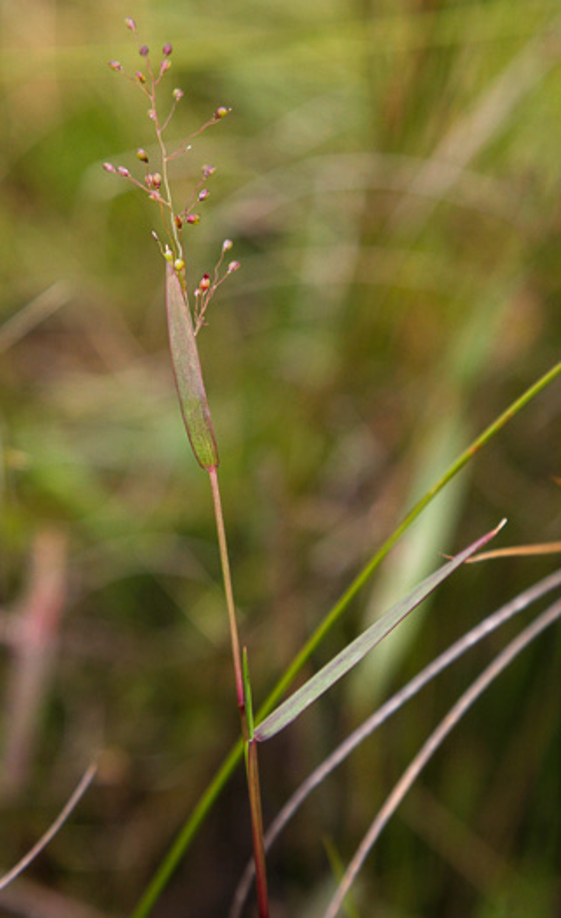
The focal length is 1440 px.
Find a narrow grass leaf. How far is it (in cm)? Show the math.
Position in the image: (360, 646)
Edges: (256, 738), (504, 521)
Size in pixels = √((504 - 256)² + (738 - 521)²) = 330 px
Real size ≈ 4.7 cm
Distance = focal length · real size / size in pixels = 1440 · 4.7 / 330 = 20.5 cm
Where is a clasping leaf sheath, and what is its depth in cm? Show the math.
Position in the image: (189, 373)
Edges: (168, 263), (207, 467)
Size in pixels = √((207 - 168)² + (467 - 263)²) = 208 px
Real size ≈ 2.9 cm
Distance = focal length · real size / size in pixels = 1440 · 2.9 / 208 = 20.1 cm
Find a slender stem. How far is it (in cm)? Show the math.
Position in the image: (243, 707)
Edges: (215, 469), (268, 917)
Size in pixels = √((268 - 215)² + (917 - 469)²) = 451 px
Real size ≈ 6.7 cm
Distance = focal length · real size / size in pixels = 1440 · 6.7 / 451 = 21.4 cm
